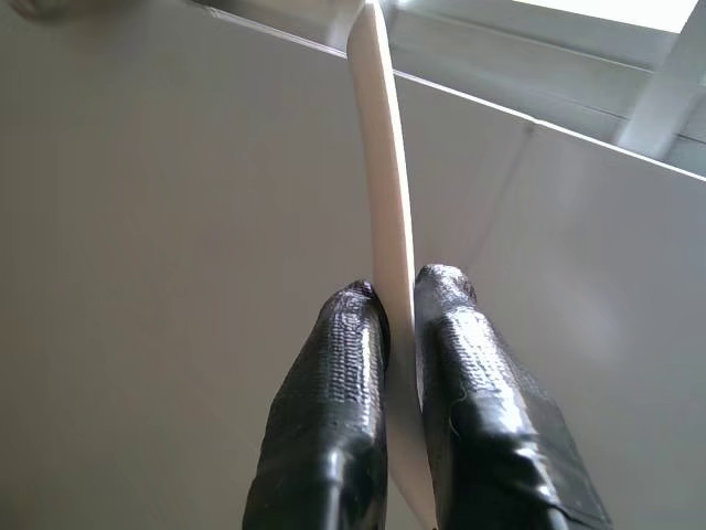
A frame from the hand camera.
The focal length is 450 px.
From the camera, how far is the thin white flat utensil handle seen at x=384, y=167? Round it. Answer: It's roughly 9 cm from the lens.
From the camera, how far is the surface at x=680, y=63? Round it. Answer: It's roughly 20 cm from the lens.
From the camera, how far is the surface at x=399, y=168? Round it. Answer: It's roughly 9 cm from the lens.
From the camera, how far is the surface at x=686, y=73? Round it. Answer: It's roughly 20 cm from the lens.
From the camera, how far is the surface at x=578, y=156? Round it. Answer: It's roughly 17 cm from the lens.
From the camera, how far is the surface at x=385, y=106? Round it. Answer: It's roughly 10 cm from the lens.
